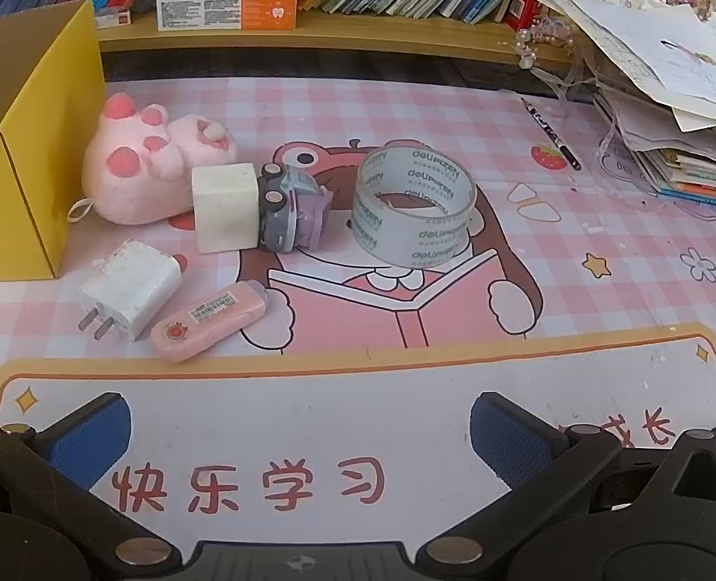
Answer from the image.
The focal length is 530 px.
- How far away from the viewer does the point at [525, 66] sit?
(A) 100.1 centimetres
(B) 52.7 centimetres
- B
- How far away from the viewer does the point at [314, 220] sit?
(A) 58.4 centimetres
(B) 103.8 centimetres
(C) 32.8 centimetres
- C
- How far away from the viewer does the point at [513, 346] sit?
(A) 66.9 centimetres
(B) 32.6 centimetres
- B
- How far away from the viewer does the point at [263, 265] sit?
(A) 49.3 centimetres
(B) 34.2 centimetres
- B
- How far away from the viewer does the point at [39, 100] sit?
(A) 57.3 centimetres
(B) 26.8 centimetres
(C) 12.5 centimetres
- B
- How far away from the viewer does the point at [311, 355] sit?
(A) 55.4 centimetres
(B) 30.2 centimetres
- B
